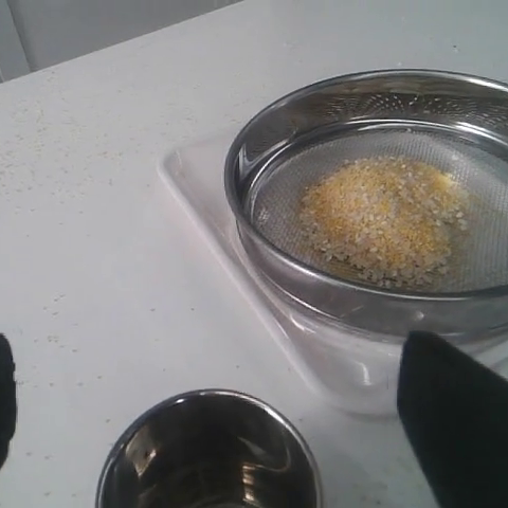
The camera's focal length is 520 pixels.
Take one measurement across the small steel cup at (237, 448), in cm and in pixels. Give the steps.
Actual size ≈ 6.3 cm
Edge pixels: (112, 448), (309, 448)
Size in pixels = 309 - 112 = 197 px
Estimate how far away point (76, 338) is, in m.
0.30
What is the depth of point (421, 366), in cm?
10.8
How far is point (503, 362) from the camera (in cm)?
26.6
